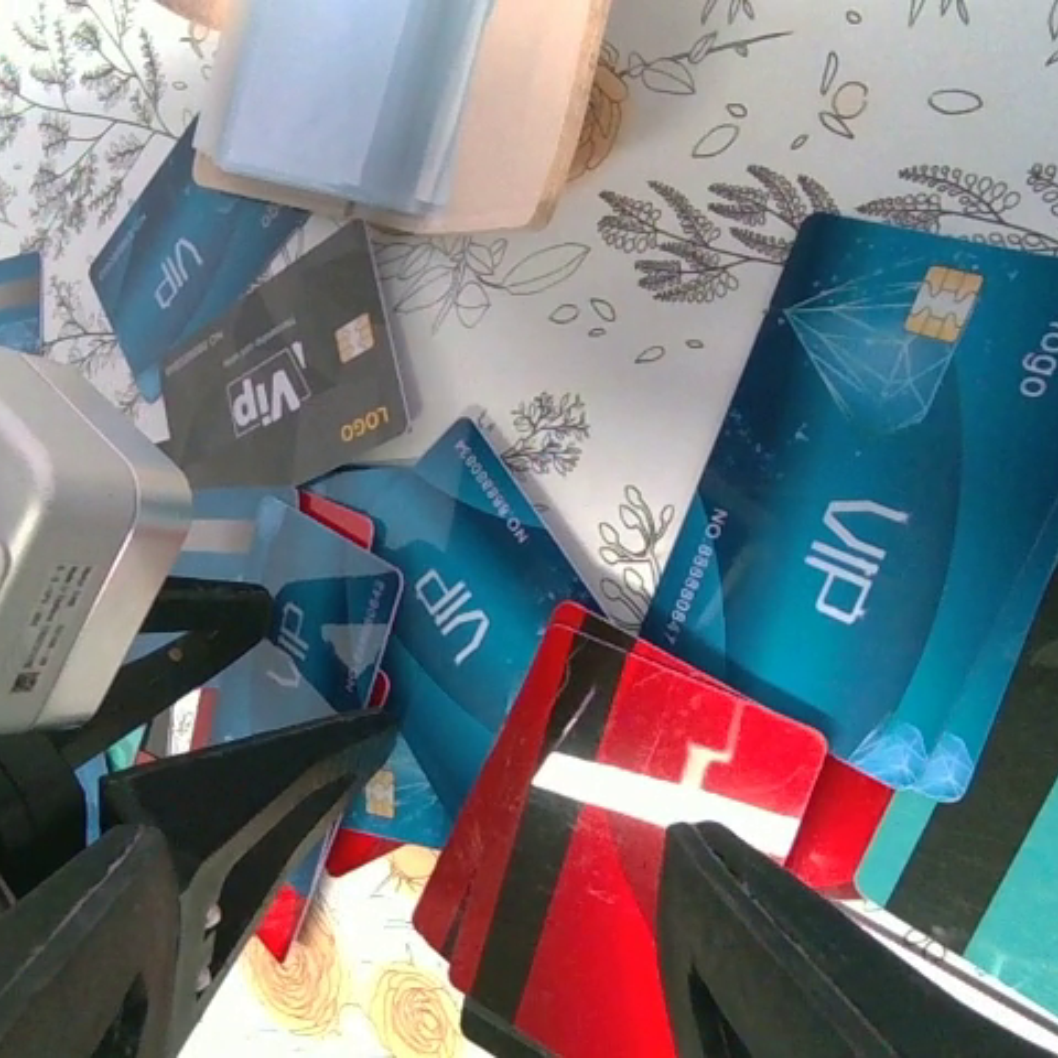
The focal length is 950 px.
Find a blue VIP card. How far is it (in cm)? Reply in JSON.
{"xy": [940, 358], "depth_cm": 15.1}
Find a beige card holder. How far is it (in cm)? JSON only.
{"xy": [525, 65], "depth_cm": 17.6}
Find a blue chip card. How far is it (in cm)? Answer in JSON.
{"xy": [461, 534], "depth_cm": 20.5}
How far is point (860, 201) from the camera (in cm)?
16.1
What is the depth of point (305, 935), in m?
0.24
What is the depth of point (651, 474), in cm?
18.4
